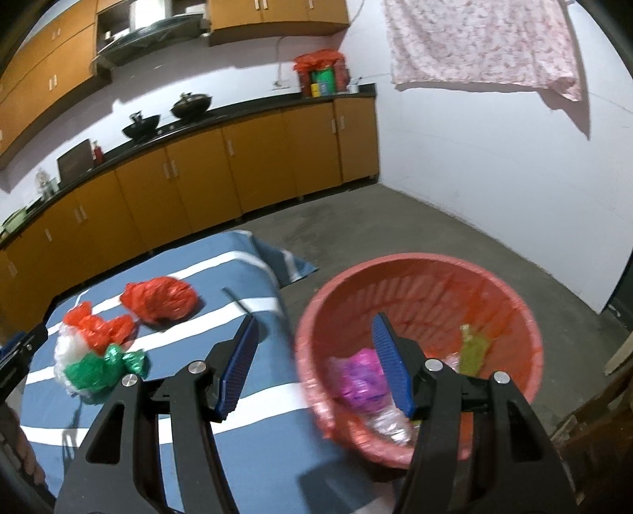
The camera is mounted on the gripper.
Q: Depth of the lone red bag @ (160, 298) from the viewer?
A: 0.8 feet
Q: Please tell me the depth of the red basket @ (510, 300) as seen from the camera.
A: 0.8 feet
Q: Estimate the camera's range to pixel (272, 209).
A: 5.9 feet
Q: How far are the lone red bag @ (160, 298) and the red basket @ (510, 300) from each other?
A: 1.4 feet
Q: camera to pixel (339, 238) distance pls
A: 4.4 feet
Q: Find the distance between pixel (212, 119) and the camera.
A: 4.0 feet
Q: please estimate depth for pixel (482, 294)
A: 0.9 feet
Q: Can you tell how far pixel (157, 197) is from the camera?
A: 4.2 feet
